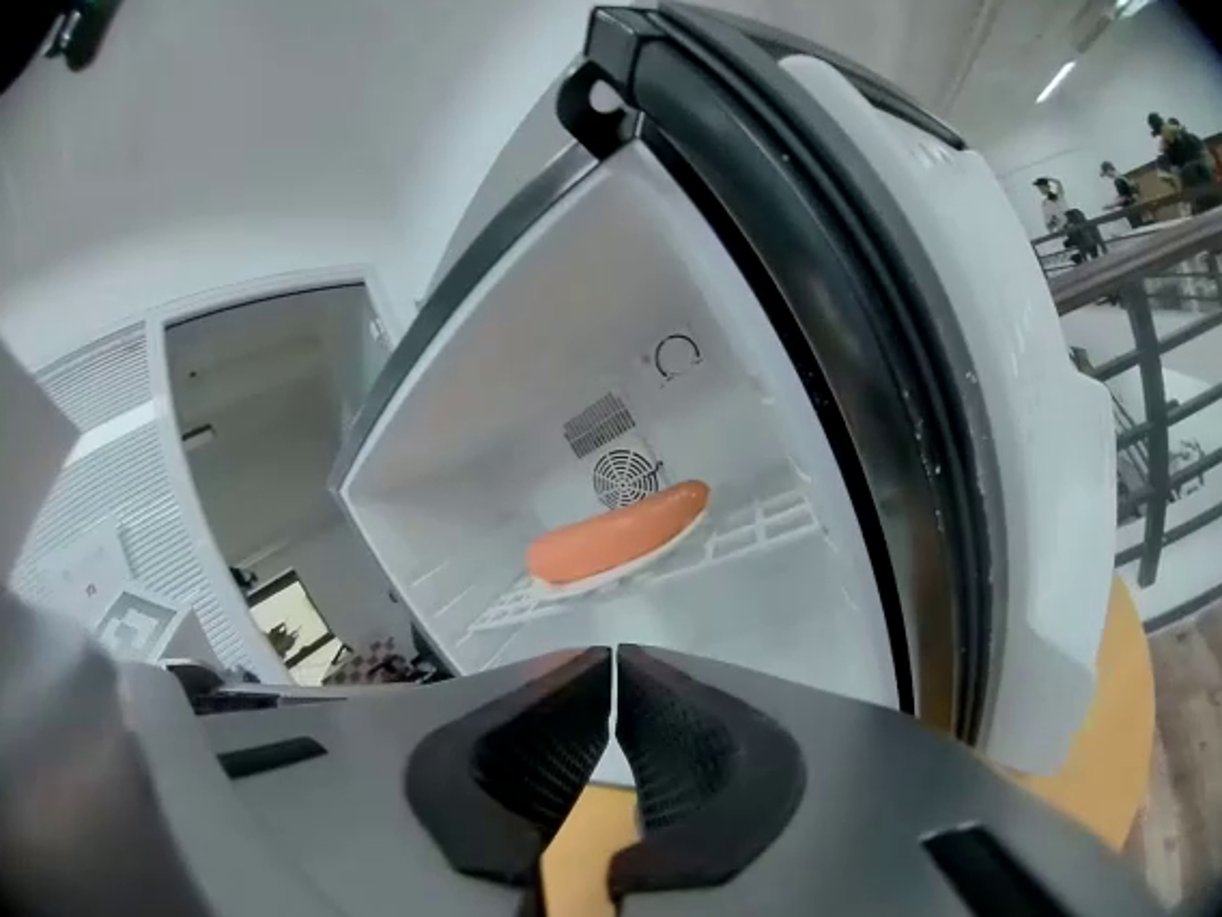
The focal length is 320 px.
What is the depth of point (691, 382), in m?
0.322
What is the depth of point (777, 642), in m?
0.343
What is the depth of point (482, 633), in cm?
33.9
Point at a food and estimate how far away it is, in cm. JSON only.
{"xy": [594, 545], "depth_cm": 24.5}
